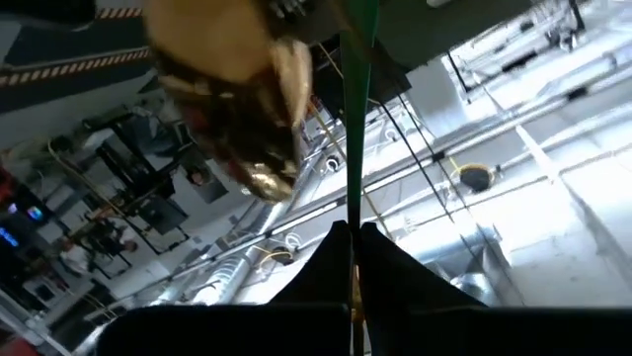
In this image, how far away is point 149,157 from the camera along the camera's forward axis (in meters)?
3.539

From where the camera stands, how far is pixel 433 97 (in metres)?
3.309

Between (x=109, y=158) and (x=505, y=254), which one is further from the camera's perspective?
(x=109, y=158)

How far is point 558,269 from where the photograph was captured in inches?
75.09

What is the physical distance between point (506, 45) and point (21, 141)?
4.538 m

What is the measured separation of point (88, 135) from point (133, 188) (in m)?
0.714

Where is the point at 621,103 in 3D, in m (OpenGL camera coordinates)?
(2.685, 0.672, -2.779)

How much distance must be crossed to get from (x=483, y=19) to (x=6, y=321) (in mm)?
2322

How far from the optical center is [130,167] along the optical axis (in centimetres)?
350.3

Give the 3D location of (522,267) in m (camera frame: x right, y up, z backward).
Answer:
(1.335, -0.571, -2.046)

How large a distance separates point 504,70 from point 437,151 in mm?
986

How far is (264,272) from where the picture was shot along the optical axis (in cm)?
364.9

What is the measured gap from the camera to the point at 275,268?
3.663 m

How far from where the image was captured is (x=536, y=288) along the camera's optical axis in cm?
186.3

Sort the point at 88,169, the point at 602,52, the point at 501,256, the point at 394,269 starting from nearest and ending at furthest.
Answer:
1. the point at 394,269
2. the point at 501,256
3. the point at 602,52
4. the point at 88,169

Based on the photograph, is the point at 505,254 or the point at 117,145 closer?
the point at 505,254

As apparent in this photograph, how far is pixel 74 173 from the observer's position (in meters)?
3.383

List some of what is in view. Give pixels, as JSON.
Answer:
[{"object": "utensil", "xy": [359, 89]}]
